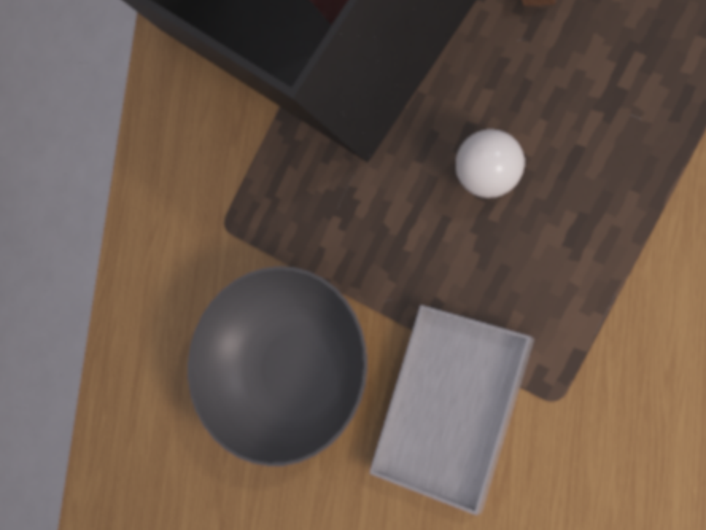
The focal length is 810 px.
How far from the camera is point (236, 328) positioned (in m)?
0.774

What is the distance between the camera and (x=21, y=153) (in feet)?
6.641

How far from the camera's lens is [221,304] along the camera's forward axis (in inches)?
29.84

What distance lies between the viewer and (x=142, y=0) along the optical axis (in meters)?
0.687

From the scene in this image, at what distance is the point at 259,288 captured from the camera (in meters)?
0.759

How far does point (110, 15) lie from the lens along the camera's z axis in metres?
1.997

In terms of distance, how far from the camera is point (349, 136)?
28.26 inches

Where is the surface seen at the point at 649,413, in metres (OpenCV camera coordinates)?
(0.235, 0.118, 0.652)

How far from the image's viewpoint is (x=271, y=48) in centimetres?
83.2

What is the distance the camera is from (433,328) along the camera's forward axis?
721 millimetres
